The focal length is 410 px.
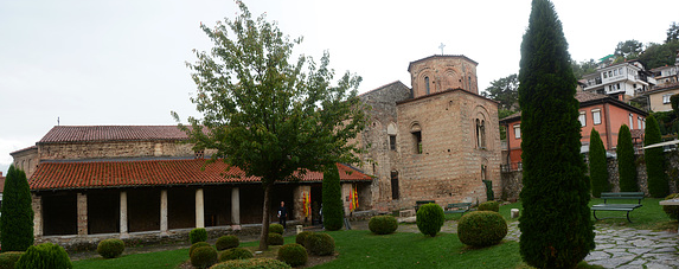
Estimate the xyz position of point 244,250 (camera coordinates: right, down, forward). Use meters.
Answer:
(-2.31, 2.83, 10.13)

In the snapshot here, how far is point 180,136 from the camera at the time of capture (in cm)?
2368

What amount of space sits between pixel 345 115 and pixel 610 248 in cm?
717

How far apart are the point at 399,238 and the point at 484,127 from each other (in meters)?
16.3

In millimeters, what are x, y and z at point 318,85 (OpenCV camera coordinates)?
(-606, -1400, 11880)

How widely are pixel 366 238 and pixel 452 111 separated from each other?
13815 millimetres

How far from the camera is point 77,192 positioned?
17822 mm

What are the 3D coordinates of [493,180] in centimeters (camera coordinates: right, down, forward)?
(1017, 304, 2705)

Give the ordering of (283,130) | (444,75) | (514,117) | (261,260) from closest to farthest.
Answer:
(261,260)
(283,130)
(444,75)
(514,117)

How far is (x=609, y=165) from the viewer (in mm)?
21465

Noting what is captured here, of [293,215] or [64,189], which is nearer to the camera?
[64,189]

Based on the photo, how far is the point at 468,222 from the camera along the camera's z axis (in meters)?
9.73

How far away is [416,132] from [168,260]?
1931 cm

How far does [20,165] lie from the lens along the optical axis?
2566 centimetres

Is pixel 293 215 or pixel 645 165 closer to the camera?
pixel 645 165

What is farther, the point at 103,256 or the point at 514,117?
the point at 514,117

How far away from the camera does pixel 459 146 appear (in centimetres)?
2531

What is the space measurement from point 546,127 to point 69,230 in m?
23.0

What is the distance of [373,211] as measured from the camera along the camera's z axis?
2485 centimetres

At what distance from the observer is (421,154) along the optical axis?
2719 centimetres

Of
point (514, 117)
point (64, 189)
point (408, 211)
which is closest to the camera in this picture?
point (64, 189)

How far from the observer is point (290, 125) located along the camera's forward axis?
10.7 m

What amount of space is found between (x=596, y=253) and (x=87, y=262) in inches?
538
